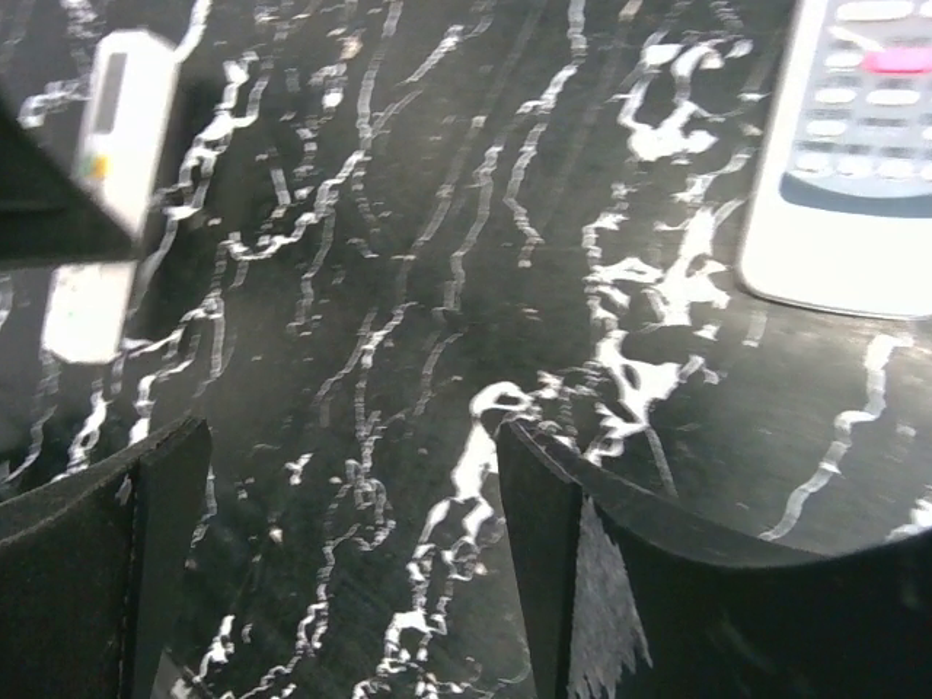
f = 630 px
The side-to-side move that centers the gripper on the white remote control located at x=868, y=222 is 146 mm right.
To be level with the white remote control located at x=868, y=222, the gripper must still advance 58 mm.
